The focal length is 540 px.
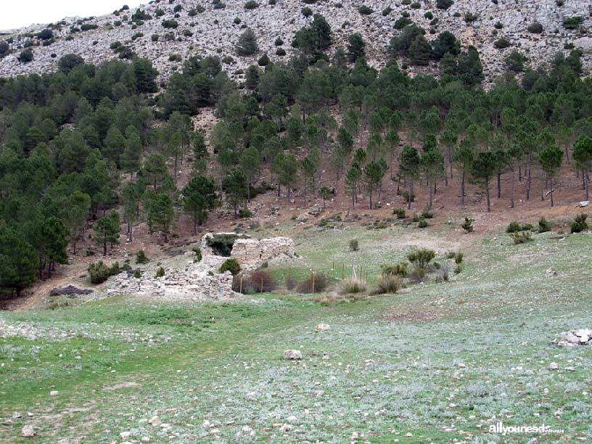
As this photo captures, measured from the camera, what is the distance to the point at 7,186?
69.7 meters

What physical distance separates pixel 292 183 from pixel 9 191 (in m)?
36.3

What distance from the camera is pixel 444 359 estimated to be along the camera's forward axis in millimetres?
13133

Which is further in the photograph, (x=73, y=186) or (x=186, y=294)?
(x=73, y=186)

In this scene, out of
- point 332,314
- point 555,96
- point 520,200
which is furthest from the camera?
point 555,96

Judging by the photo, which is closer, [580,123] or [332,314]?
[332,314]

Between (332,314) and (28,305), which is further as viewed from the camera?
(28,305)

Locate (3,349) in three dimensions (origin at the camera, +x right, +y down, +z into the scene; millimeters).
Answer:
(-8103, 3533, 15102)

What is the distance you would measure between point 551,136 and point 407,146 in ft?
52.8

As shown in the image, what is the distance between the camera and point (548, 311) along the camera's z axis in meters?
18.2

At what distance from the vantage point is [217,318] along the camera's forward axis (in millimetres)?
23719

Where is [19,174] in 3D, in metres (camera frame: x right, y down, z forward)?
(-35.89, -6.18, 70.75)

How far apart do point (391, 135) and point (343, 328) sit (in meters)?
57.2

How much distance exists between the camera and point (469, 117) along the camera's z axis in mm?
74750

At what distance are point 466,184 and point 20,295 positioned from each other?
173 feet

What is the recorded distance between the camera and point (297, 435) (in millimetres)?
8648

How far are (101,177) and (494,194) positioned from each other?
5025cm

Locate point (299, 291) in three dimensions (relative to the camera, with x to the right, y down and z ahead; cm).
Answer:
(20, 429, 3369)

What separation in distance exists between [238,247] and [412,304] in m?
21.9

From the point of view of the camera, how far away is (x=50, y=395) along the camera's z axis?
12.1 meters

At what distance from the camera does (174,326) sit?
21531 mm

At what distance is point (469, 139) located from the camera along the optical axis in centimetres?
6806

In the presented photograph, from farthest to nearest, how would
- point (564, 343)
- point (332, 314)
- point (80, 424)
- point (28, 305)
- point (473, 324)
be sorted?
1. point (28, 305)
2. point (332, 314)
3. point (473, 324)
4. point (564, 343)
5. point (80, 424)
